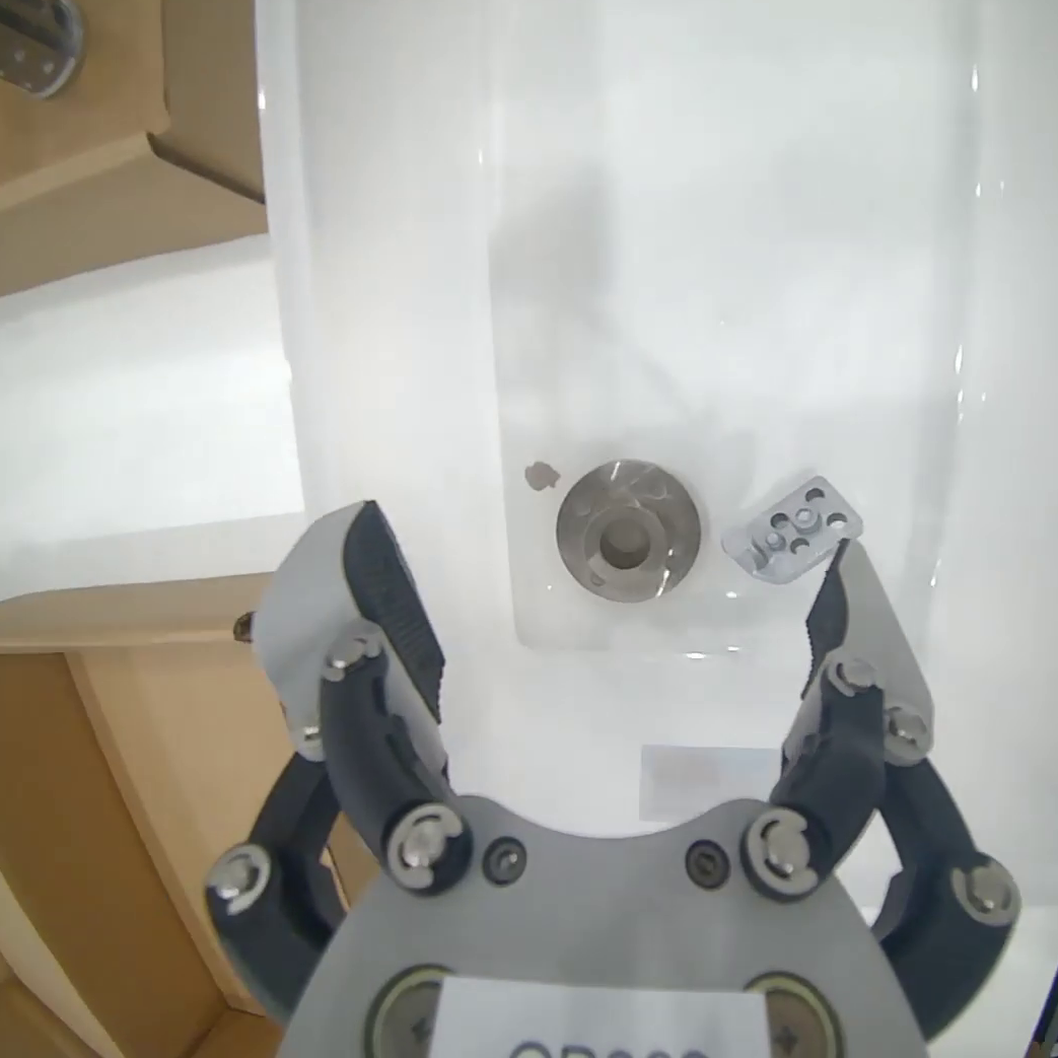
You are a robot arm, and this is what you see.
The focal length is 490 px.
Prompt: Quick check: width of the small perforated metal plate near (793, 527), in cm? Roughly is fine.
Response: 3

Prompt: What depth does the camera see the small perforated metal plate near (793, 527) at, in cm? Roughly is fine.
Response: 18

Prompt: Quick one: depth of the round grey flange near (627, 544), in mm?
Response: 189

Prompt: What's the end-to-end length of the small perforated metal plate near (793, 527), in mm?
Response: 45

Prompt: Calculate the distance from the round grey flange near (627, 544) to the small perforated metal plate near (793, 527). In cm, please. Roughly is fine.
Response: 6

